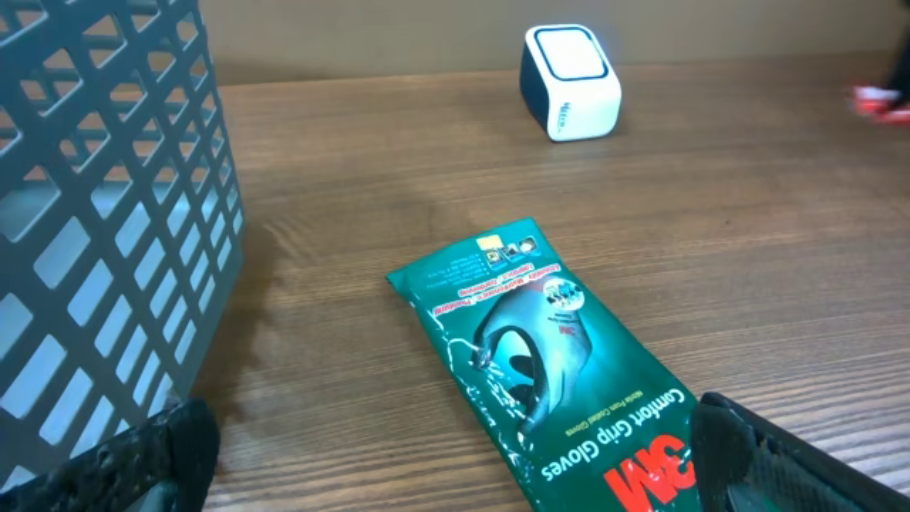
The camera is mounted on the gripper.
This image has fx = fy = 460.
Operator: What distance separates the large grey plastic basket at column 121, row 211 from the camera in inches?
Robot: 7.6 in
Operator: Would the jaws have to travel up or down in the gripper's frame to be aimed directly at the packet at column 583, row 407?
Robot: down
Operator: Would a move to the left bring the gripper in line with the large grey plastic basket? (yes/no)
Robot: yes
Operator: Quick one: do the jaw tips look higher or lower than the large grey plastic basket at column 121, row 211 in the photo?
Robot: lower
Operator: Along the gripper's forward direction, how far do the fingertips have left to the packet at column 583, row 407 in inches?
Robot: 5.7 in
